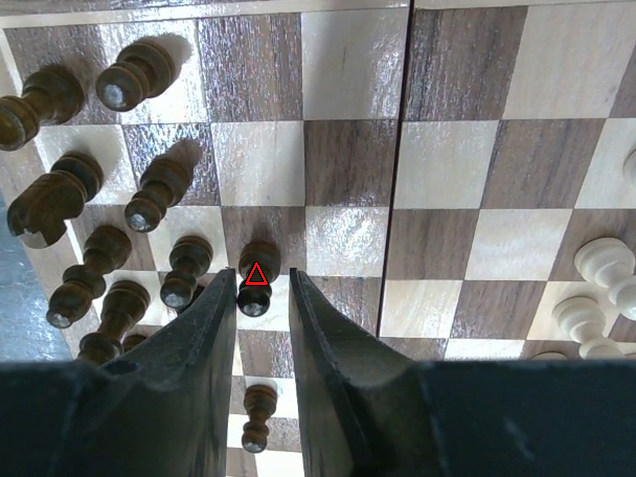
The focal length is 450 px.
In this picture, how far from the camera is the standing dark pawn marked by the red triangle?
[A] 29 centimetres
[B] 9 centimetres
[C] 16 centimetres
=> C
